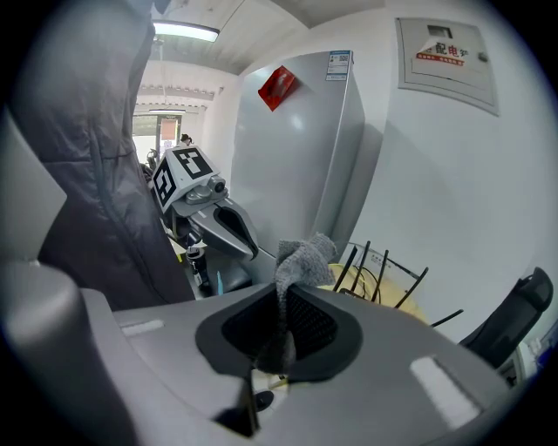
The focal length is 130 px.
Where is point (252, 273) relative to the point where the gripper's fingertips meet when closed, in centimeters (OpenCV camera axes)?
(-16.3, 26.6, 64.7)

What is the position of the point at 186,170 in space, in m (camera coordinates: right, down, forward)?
(-0.133, -0.070, 0.156)

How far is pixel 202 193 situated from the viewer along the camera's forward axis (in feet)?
0.568

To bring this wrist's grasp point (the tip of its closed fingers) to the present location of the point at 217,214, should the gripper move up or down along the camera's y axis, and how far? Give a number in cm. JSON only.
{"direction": "up", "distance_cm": 6.1}

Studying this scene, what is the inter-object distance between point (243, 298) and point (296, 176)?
419 mm

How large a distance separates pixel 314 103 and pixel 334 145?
0.518 feet

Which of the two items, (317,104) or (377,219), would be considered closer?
(317,104)

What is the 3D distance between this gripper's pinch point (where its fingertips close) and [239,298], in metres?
0.036

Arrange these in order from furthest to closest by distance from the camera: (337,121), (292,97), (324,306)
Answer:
1. (292,97)
2. (337,121)
3. (324,306)

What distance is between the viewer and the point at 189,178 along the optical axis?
6.14 inches

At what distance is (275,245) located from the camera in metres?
0.585

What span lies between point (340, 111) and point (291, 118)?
0.165 m

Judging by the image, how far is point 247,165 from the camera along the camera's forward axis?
0.575 metres

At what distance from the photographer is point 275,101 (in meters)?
0.385

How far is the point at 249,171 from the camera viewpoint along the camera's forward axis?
0.572 m

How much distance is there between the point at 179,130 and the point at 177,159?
18.456ft

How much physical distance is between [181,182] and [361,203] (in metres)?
0.802

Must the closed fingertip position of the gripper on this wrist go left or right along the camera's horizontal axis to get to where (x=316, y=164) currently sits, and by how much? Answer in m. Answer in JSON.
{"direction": "right", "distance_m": 0.119}

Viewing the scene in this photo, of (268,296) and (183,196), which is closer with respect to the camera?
(268,296)

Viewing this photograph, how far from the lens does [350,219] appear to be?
74.8cm

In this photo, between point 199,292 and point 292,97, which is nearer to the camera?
point 292,97

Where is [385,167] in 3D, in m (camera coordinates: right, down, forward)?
(0.469, -0.235, 0.474)

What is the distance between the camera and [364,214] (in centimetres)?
58.6

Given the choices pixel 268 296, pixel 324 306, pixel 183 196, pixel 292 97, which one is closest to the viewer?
pixel 324 306

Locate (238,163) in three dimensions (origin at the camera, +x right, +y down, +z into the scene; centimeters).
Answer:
(-21.0, -28.4, 61.1)

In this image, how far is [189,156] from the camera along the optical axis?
16.8 centimetres

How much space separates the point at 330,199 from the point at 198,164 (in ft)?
1.450
